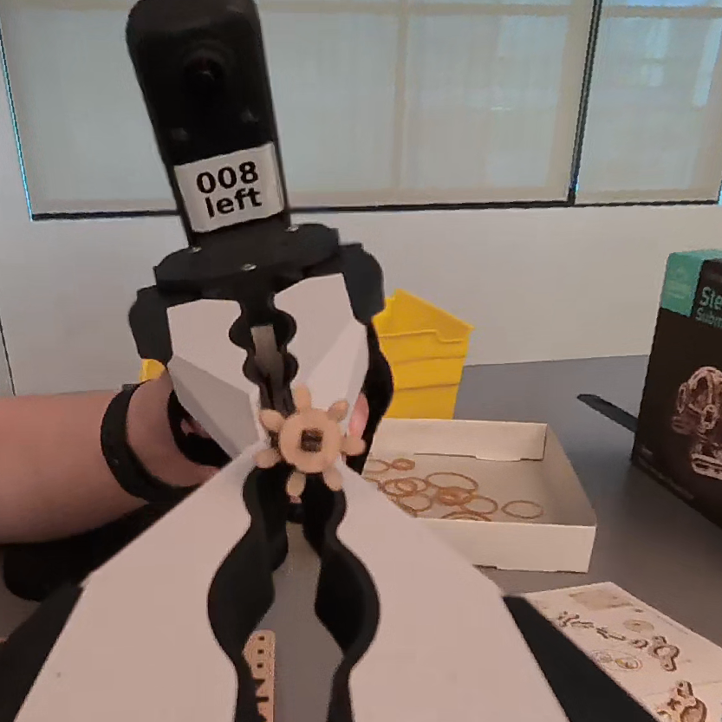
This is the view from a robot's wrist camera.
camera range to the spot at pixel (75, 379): 2901 mm
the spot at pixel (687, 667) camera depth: 331 mm
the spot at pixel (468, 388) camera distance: 814 mm
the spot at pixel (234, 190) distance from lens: 294 mm
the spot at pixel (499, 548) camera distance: 442 mm
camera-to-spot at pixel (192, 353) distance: 215 mm
